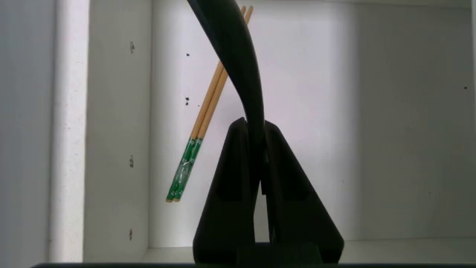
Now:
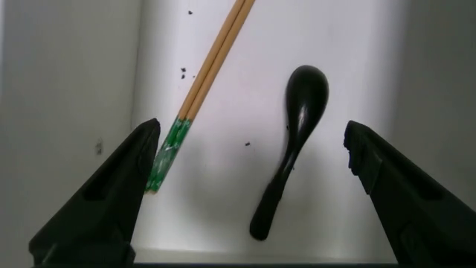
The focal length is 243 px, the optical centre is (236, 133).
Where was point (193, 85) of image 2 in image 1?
[200, 113]
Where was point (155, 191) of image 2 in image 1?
[178, 199]
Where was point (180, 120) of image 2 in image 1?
[193, 140]
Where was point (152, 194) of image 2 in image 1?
[176, 201]
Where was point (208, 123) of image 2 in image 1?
[214, 139]
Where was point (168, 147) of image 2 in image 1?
[185, 162]
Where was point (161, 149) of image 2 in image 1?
[180, 164]
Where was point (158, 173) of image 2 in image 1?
[180, 183]
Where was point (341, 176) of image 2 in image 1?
[325, 168]
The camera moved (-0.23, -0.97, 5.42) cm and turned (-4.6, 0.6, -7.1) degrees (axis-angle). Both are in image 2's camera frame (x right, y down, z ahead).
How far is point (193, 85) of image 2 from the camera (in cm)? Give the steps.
Match in image 1: (200, 113)
Lens distortion: small
Without the rotation = (200, 113) rotated by (4.6, -0.6, 7.1) degrees = (201, 89)
Shift in x = 201 - 193 = 8 px, too small to triangulate
Depth by eye ≈ 21.6 cm
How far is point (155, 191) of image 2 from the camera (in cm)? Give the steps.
Match in image 1: (178, 199)
Lens distortion: small
Without the rotation = (178, 199) rotated by (4.6, -0.6, 7.1) degrees = (170, 171)
Shift in y = 171 - 191 = -20 px
Pixels from centre = 171 - 133 = 38 px
Depth = (focal length * move down - pixels from centre * move ahead) / shift = (243 * (-0.97) - 38 * 5.42) / (-20) = (-235.71 - 205.96) / (-20) = -441.67 / (-20) = 22.1 cm
